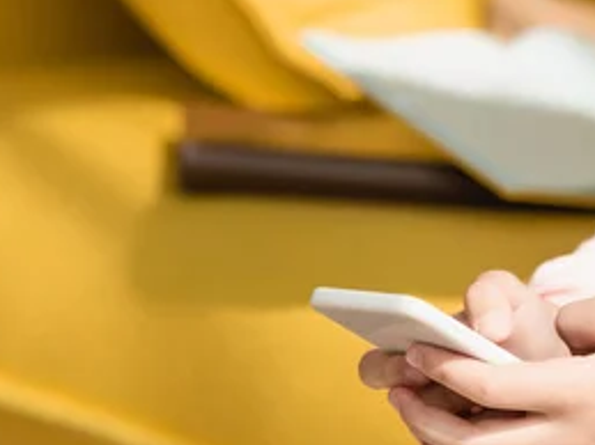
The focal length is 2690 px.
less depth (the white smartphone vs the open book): The white smartphone.
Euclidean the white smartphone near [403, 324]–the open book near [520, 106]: 0.53 m.
